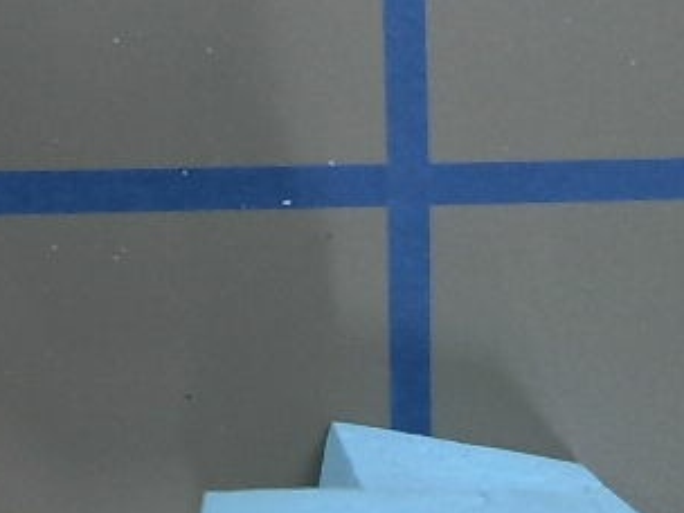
Prompt: Camera-to-point (550, 176) range in centimeters?
Response: 24.5

Prompt: Using depth, how far is point (212, 131) from point (550, 176) in centimeters?
Response: 8.0

Prompt: Range to point (129, 149) in centimeters?
Response: 23.5

